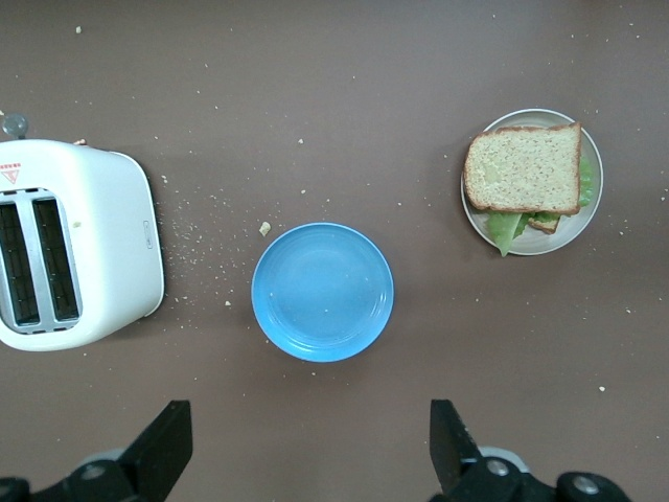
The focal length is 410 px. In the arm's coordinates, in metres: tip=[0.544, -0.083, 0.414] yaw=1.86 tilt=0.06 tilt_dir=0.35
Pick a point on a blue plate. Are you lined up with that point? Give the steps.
Blue plate: pixel (321, 288)
Spot straight below the gripper: (329, 256)
Offset right in the image ≈ -0.013 m
Offset up in the image ≈ -0.045 m
Image right, in the arm's axes = (cos(yaw), sin(yaw)) = (cos(1.86), sin(1.86)) = (-0.285, 0.958)
Image up, in the arm's axes = (-sin(yaw), cos(yaw)) = (-0.958, -0.285)
Move = offset right * image right + offset up * image up = -0.013 * (-0.285, 0.958) + (-0.045) * (-0.958, -0.285) = (0.047, 0.000) m
New position = tip + move = (0.544, -0.083) + (0.047, 0.000) = (0.591, -0.083) m
Distance to move = sqrt(0.047^2 + 0.000^2) = 0.047 m
Lined up (within 0.02 m)? 0.047 >= 0.02, so no
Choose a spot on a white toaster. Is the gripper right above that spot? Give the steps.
White toaster: pixel (82, 261)
Spot straight below the gripper: (329, 256)
Offset right in the image ≈ -0.252 m
Offset up in the image ≈ 0.025 m
Image right, in the arm's axes = (cos(yaw), sin(yaw)) = (cos(1.86), sin(1.86)) = (-0.285, 0.958)
Image up, in the arm's axes = (-sin(yaw), cos(yaw)) = (-0.958, -0.285)
Move = offset right * image right + offset up * image up = -0.252 * (-0.285, 0.958) + 0.025 * (-0.958, -0.285) = (0.048, -0.249) m
New position = tip + move = (0.544, -0.083) + (0.048, -0.249) = (0.592, -0.332) m
Distance to move = sqrt(0.048^2 + (-0.249)^2) = 0.254 m
Lined up (within 0.02 m)? 0.254 >= 0.02, so no
